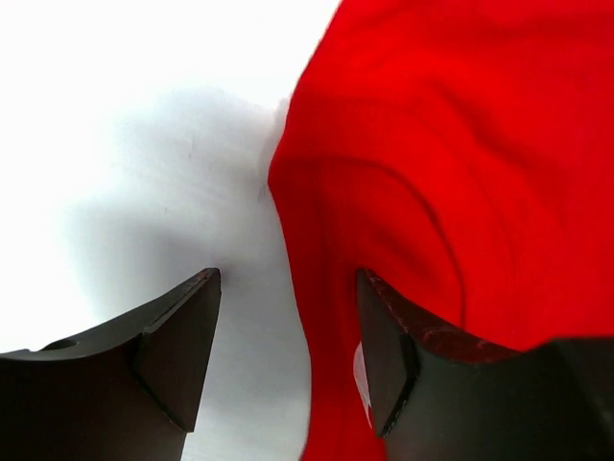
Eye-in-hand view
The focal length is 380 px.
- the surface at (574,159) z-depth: 13.0 centimeters
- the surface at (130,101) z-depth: 12.9 centimeters
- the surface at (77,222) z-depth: 14.1 centimeters
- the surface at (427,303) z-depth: 14.8 centimeters
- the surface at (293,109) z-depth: 12.7 centimeters
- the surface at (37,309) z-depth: 15.2 centimeters
